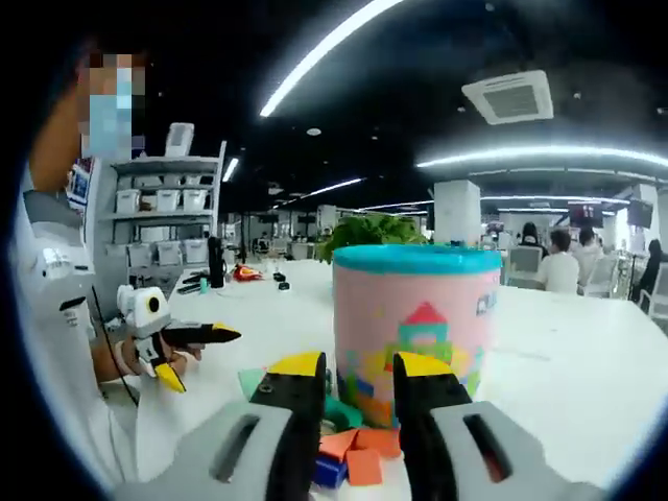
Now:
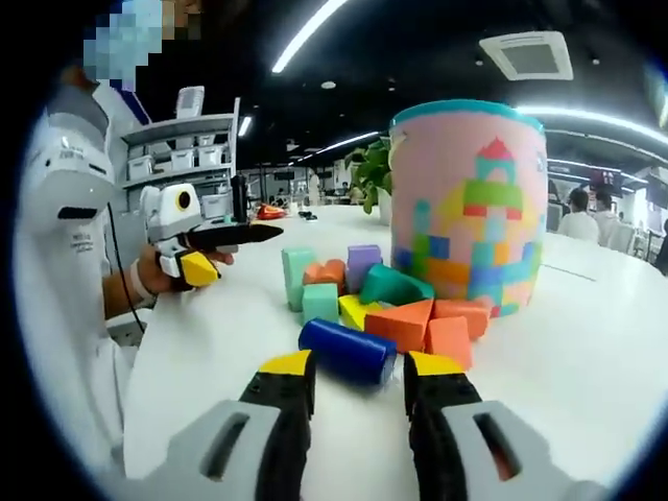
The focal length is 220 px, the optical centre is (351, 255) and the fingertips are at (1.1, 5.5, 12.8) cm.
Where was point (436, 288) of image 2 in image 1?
[365, 416]
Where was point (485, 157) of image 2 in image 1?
[411, 323]
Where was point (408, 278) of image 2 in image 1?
[342, 406]
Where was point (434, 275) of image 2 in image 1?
[363, 406]
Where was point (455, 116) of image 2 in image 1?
[386, 277]
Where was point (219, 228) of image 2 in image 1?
[187, 328]
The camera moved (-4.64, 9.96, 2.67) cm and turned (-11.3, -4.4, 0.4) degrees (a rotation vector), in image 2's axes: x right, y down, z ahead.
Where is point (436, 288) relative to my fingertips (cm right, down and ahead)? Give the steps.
Same point in image 1: (365, 416)
Lens distortion: too large to triangulate
Estimated depth ≈ 19.1 cm
Right of the camera ≈ 7.9 cm
Down from the camera ≈ 3.1 cm
From the fingertips = (right, down, depth) - fingertips = (7.9, 3.1, 19.1) - (1.1, 5.5, 12.8) = (6.8, -2.4, 6.3) cm
Between the fingers? no
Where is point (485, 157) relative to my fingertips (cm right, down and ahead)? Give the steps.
Same point in image 1: (411, 323)
Lens distortion: too large to triangulate
Estimated depth ≈ 14.0 cm
Right of the camera ≈ 10.9 cm
Down from the camera ≈ -8.0 cm
From the fingertips = (right, down, depth) - fingertips = (10.9, -8.0, 14.0) - (1.1, 5.5, 12.8) = (9.8, -13.5, 1.2) cm
Between the fingers? no
